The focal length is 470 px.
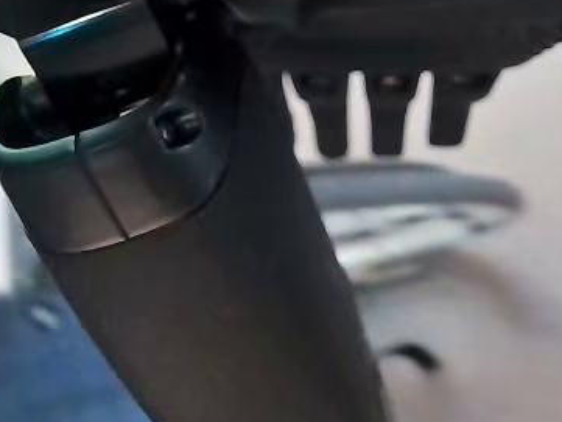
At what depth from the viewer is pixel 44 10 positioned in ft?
0.207

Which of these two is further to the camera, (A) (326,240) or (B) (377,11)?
(A) (326,240)

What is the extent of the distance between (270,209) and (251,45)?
0.97 inches

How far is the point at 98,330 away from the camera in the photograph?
0.077m

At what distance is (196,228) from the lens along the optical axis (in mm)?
69

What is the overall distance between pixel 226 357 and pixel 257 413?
0.013m

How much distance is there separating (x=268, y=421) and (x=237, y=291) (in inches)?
1.05

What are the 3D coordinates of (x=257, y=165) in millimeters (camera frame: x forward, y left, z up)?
(71, 3, 7)

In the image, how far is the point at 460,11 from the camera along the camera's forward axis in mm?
60

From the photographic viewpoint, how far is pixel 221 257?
7.0cm

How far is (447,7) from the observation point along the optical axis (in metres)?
0.059

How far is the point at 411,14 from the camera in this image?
6.1 centimetres

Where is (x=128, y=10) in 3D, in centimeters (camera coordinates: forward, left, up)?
(6.1, 1.9, 2.5)

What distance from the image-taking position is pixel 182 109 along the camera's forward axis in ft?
0.214

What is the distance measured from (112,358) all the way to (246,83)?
49mm

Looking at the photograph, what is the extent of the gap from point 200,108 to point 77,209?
22 mm

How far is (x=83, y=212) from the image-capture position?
0.068 metres

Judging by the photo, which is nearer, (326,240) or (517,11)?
(517,11)

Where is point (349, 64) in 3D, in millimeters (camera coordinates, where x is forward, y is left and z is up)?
(77, -11, 24)
